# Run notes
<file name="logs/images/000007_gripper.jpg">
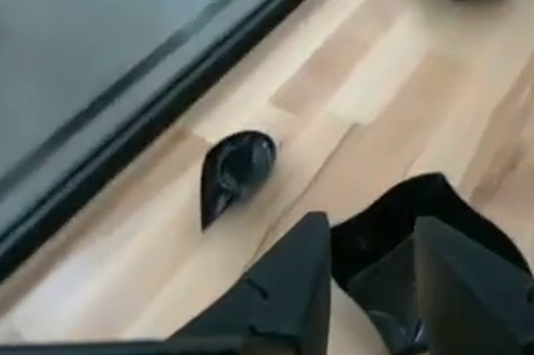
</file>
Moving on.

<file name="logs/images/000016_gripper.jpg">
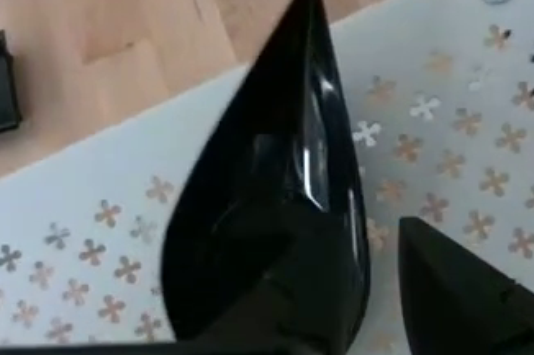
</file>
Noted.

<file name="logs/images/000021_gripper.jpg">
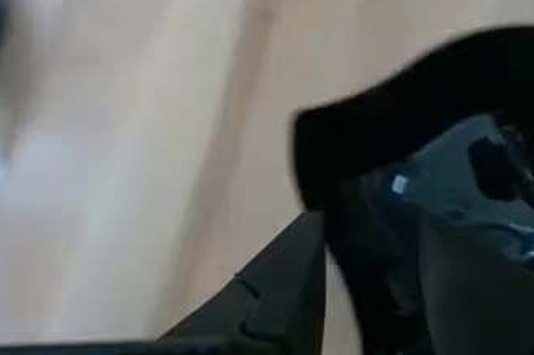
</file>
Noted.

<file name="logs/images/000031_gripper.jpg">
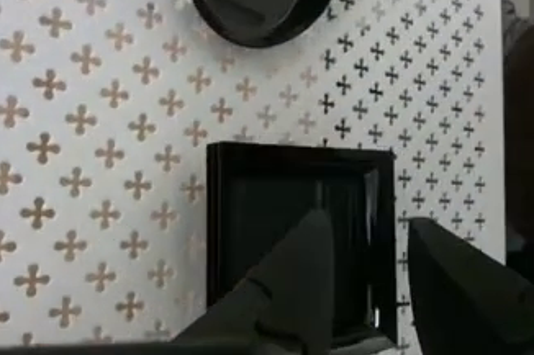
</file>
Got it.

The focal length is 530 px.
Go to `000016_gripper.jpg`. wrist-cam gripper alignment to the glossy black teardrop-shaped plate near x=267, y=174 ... 24 mm to the left; 7 mm up
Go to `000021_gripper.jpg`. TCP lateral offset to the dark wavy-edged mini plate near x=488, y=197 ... 36 mm to the right
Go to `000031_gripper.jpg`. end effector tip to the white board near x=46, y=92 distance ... 89 mm
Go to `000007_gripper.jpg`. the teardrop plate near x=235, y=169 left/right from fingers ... 76 mm to the left
